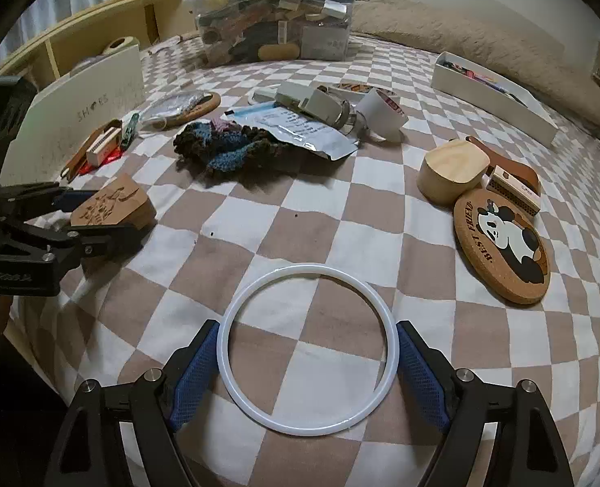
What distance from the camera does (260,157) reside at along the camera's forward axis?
16.2 centimetres

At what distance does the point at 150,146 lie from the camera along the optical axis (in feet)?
0.740

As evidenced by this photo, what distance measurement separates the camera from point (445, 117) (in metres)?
0.264

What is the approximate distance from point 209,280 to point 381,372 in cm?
9.6

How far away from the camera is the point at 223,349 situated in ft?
0.329

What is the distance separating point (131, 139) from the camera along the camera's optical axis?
0.242 metres

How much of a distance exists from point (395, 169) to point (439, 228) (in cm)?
6.4

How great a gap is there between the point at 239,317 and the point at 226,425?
0.166ft

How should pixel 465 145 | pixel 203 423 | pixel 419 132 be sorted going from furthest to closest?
1. pixel 419 132
2. pixel 465 145
3. pixel 203 423

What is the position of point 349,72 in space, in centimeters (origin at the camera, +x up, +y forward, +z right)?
(29.8, 35.7, 8.2)

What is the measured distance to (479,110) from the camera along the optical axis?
311 mm

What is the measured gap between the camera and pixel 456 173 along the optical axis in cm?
14.9

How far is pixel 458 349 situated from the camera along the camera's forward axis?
98 millimetres

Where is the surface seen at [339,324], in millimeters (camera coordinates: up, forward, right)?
(-37, 109, 18)

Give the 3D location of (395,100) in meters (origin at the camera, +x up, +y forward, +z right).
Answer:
(0.166, 0.239, 0.106)

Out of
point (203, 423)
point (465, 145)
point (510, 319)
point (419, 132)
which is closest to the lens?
point (203, 423)

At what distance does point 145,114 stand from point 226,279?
28.7 cm

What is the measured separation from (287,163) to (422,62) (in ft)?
1.975

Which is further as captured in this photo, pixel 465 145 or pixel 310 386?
pixel 465 145

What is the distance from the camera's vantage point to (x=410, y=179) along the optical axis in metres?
0.176

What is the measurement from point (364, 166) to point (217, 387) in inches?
6.98

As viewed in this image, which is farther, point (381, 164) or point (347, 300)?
point (381, 164)

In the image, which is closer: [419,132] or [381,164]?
[381,164]
